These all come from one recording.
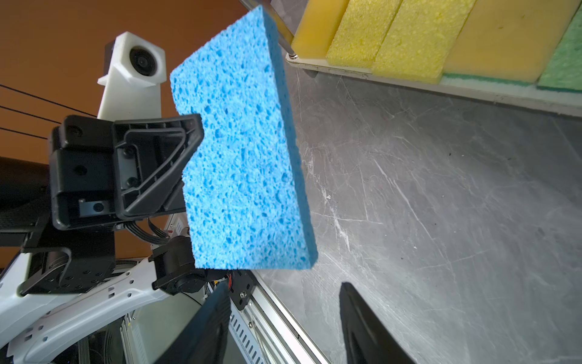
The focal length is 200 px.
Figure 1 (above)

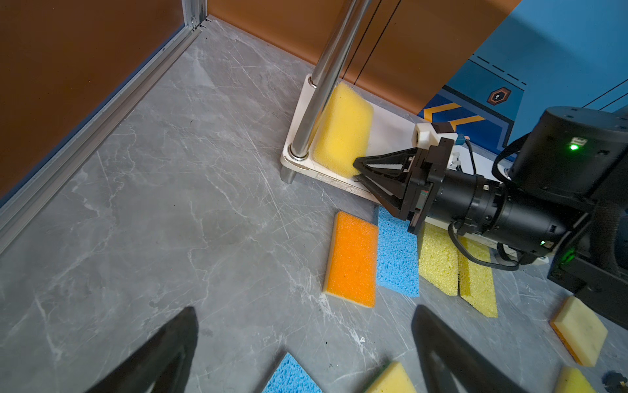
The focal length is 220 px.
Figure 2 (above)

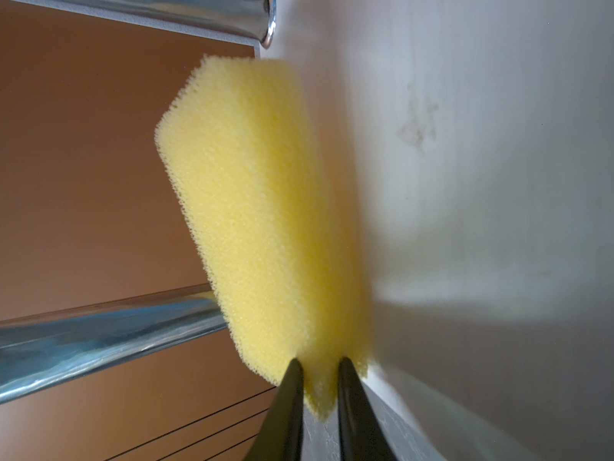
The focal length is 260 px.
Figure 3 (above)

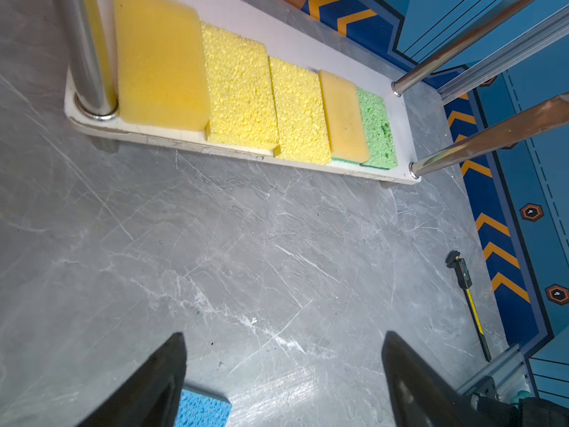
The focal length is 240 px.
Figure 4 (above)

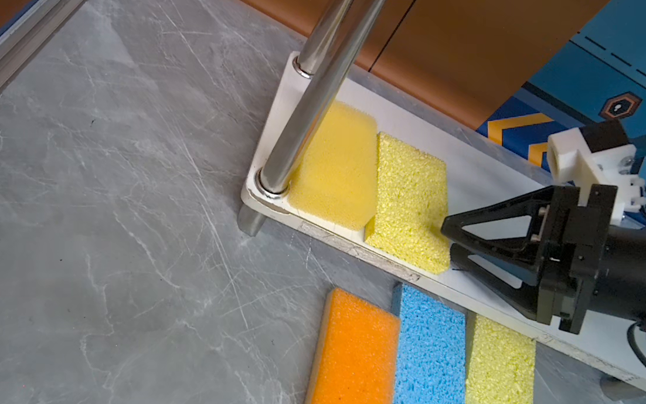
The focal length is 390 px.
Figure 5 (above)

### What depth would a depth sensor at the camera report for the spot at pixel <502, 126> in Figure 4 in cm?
32.6

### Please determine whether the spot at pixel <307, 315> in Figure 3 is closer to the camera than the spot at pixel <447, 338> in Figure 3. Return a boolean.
False

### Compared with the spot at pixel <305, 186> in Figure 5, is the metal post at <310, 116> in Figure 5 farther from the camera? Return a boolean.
False

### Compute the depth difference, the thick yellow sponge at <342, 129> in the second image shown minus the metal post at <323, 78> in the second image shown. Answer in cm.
10.2

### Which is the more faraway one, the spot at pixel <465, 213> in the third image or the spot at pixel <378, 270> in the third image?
spot at pixel <378, 270> in the third image

